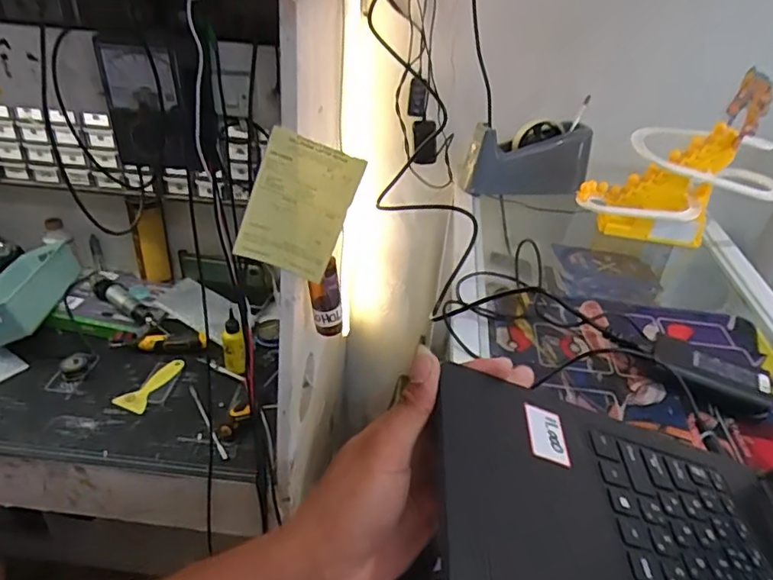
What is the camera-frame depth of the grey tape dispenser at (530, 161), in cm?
96.1
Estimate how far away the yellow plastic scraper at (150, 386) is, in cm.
93.2
